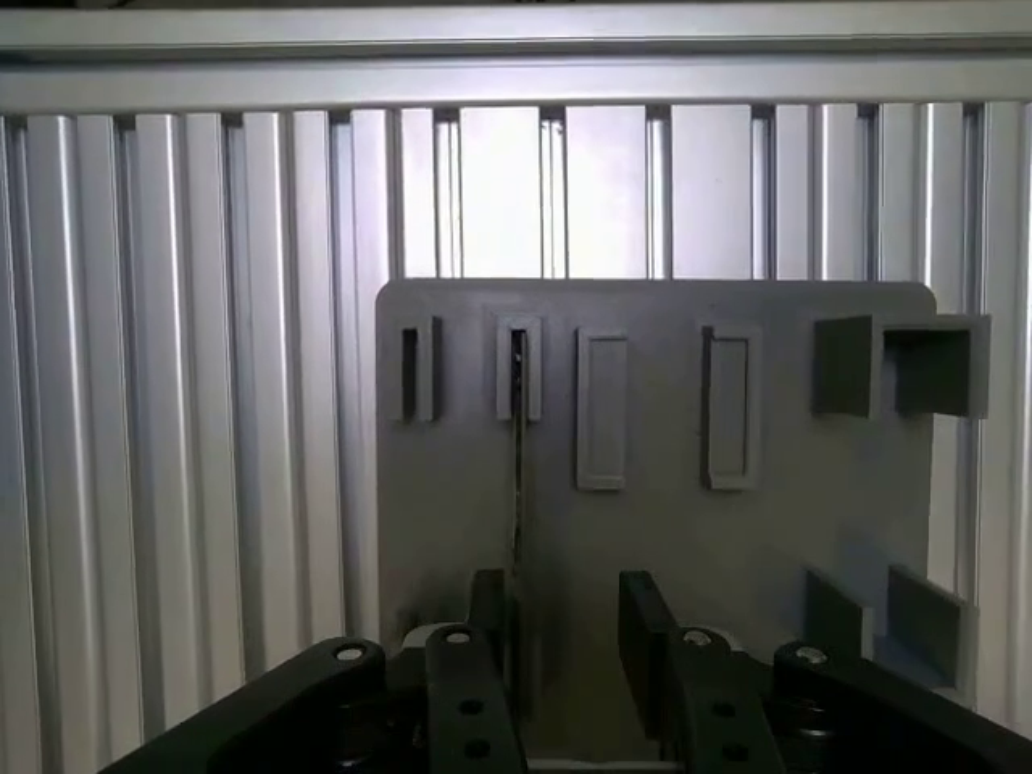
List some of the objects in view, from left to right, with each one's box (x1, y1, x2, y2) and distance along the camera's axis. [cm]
thin metal strip: [0, 55, 1032, 114], 23.5 cm
thin metal strip: [27, 116, 108, 772], 23.6 cm
thin metal strip: [77, 116, 144, 758], 23.7 cm
thin metal strip: [132, 114, 206, 727], 23.7 cm
thin metal strip: [185, 114, 243, 700], 23.5 cm
thin metal strip: [243, 113, 310, 669], 24.0 cm
thin metal strip: [292, 111, 345, 642], 23.6 cm
thin metal strip: [339, 110, 397, 639], 23.7 cm
gray plastic board: [377, 281, 935, 759], 23.3 cm
thin metal strip: [398, 108, 439, 277], 23.6 cm
thin metal strip: [460, 106, 542, 277], 23.6 cm
thin metal strip: [566, 106, 648, 279], 23.6 cm
thin metal strip: [671, 105, 753, 279], 23.7 cm
thin metal strip: [772, 105, 816, 279], 23.8 cm
thin metal strip: [814, 105, 866, 281], 23.9 cm
thin metal strip: [877, 103, 921, 281], 23.9 cm
thin metal strip: [916, 103, 964, 590], 24.0 cm
thin metal strip: [976, 103, 1024, 722], 24.1 cm

